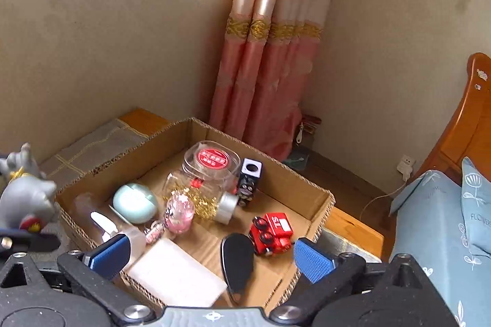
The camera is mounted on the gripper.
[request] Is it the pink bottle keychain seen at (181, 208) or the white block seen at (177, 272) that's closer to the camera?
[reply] When the pink bottle keychain seen at (181, 208) and the white block seen at (177, 272) are compared by distance to the camera, the closer is the white block.
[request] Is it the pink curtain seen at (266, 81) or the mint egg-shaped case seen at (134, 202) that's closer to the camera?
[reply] When the pink curtain seen at (266, 81) and the mint egg-shaped case seen at (134, 202) are compared by distance to the camera, the closer is the mint egg-shaped case.
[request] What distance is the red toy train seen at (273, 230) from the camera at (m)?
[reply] The z-distance from the camera to the red toy train seen at (273, 230) is 0.302 meters.
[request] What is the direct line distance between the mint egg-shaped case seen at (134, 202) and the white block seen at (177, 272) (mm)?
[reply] distance from the mint egg-shaped case seen at (134, 202) to the white block seen at (177, 272) is roughly 109 millimeters
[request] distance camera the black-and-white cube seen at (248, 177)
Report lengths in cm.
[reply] From the lens, the black-and-white cube seen at (248, 177) is about 33.8 centimeters away.
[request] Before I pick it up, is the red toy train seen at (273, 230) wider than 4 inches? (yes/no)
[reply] no
